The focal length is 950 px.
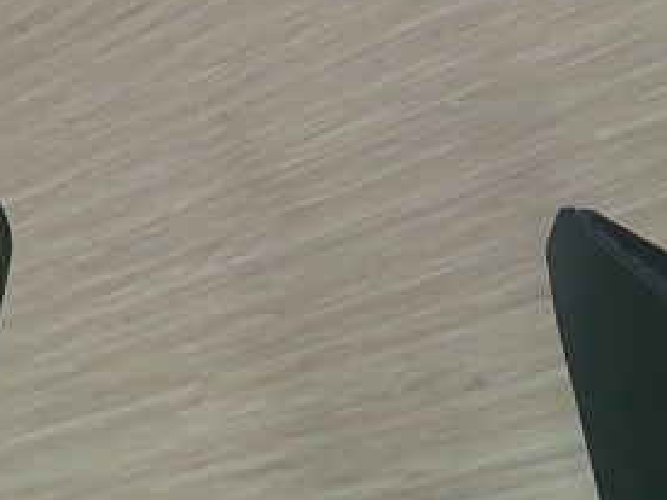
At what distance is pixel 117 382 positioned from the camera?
497 mm

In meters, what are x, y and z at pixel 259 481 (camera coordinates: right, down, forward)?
(-0.034, 0.105, 0.449)

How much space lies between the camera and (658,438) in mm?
113

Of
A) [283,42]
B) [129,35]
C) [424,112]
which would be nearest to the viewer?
[424,112]

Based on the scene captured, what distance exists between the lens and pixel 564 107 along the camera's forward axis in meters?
0.417

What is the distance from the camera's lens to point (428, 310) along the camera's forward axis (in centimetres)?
42.8

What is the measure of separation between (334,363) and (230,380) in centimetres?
5.6

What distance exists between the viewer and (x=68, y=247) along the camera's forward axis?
1.739 feet

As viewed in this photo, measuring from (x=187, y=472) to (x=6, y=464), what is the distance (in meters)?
0.118

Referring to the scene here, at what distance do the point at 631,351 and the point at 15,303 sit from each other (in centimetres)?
46.9

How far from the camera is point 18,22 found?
58.9 cm

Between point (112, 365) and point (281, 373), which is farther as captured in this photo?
point (112, 365)

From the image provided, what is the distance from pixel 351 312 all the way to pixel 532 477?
4.16 inches

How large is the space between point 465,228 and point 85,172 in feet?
0.755

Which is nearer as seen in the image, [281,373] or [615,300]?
[615,300]

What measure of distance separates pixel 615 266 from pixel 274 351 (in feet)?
1.127

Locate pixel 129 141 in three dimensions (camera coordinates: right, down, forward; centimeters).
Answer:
(-11.5, -6.1, 52.6)

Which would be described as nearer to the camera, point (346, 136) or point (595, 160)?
point (595, 160)

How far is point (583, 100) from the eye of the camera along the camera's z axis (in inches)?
16.29

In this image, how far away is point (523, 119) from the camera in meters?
0.425

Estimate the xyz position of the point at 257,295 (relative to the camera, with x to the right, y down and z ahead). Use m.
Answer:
(-0.038, 0.021, 0.469)

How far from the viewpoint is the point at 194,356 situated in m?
0.478

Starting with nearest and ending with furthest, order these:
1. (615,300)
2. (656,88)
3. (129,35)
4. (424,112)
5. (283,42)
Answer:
(615,300) < (656,88) < (424,112) < (283,42) < (129,35)
